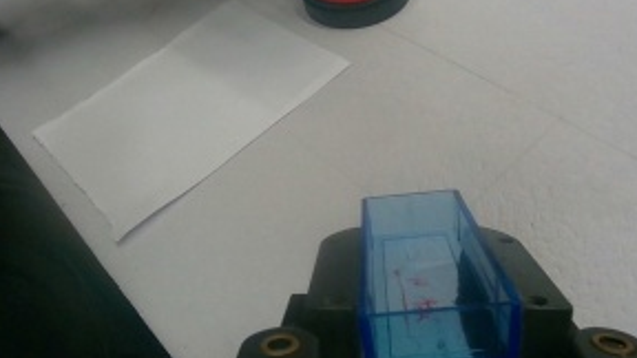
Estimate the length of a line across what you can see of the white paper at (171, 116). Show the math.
True size ≈ 14.6 cm
Edge pixels: (78, 184), (288, 33)
Size in the image = √((288 − 78)² + (184 − 33)²) = 259 px
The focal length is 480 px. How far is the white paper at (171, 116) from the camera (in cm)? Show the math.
Depth = focal length × true size ÷ size in the image = 480 × 14.6 ÷ 259 = 27.1 cm
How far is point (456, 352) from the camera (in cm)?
7.7
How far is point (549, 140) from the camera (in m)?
0.224
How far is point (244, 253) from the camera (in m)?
0.213
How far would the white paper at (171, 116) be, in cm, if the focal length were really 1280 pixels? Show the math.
Depth = focal length × true size ÷ size in the image = 1280 × 14.6 ÷ 259 = 72.2 cm
